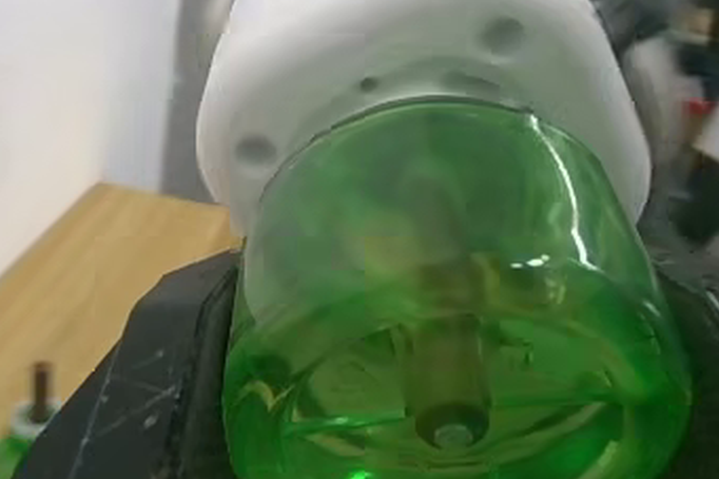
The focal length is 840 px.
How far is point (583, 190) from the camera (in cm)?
7.8
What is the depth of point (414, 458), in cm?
7.6
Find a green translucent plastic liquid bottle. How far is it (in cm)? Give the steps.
Location: (456, 380)
Edges: (232, 328), (671, 328)
Size in the image = 671 - 232 = 439 px
Physical size ~ 3.8 cm
Depth = focal length * physical size / size in the image = 840 * 3.8 / 439 = 7.3 cm
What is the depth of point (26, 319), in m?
0.44
